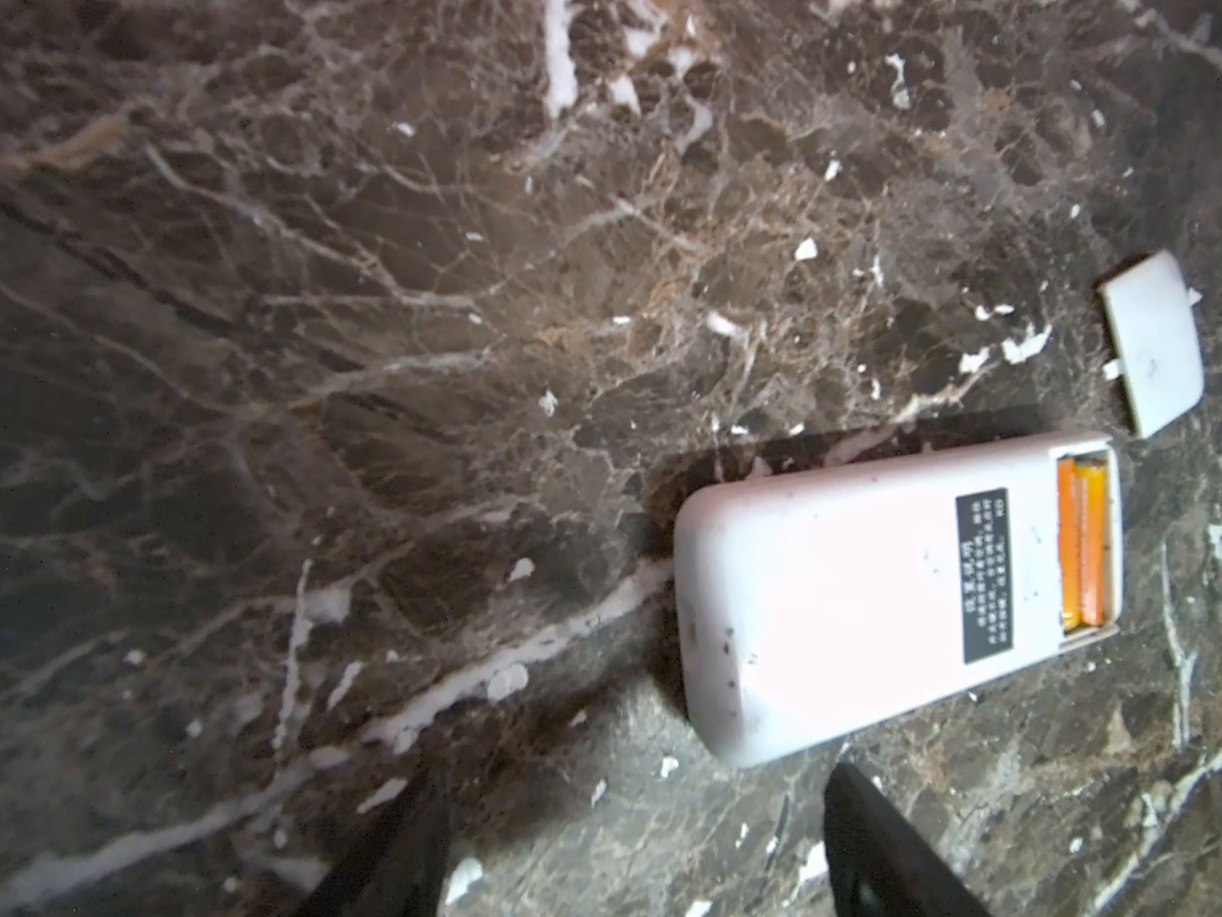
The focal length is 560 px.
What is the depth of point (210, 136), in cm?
9.1
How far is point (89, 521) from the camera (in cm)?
8.7
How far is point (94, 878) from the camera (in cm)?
8.9
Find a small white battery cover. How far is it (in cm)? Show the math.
Pixel: (1148, 316)
Edges: (1137, 264), (1177, 416)
Size in pixels = sqrt((1177 - 1137)^2 + (416 - 264)^2) = 157 px
Physical size ≈ 4.8 cm
Distance = focal length * physical size / size in pixels = 560 * 4.8 / 157 = 17.1 cm
